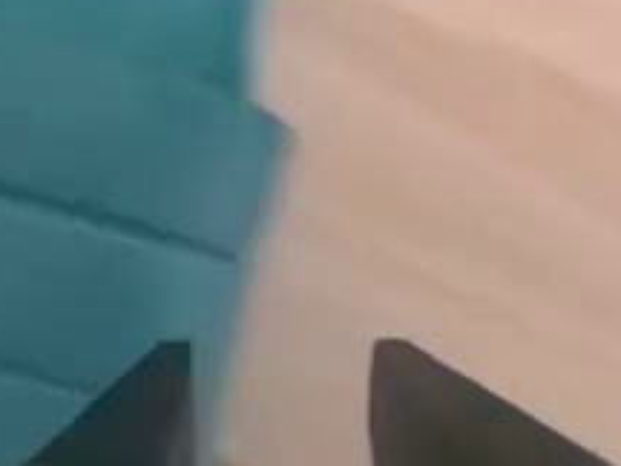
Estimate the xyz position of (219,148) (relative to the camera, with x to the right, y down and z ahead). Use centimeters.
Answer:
(-1.5, -1.4, 15.2)

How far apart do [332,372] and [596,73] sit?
10.6cm

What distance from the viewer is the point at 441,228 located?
22.6 centimetres

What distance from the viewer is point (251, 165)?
0.16 m

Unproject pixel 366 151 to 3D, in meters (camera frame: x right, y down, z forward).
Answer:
(0.013, -0.020, 0.227)

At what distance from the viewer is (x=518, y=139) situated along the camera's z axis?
0.24 meters

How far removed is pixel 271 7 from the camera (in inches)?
9.10

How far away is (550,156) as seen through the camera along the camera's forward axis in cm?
23.8

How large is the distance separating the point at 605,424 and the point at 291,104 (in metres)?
0.10

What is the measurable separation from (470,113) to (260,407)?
9.0cm

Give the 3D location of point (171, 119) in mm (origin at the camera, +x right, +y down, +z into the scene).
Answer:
(-23, -18, 149)

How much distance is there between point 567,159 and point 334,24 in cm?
6.7

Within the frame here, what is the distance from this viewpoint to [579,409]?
222 millimetres

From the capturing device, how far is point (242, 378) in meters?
0.20

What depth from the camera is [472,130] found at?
235 mm

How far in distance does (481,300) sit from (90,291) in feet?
0.36

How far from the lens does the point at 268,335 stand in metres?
0.21

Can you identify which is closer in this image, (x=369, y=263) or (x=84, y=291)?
(x=84, y=291)

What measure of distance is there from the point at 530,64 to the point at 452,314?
69 mm
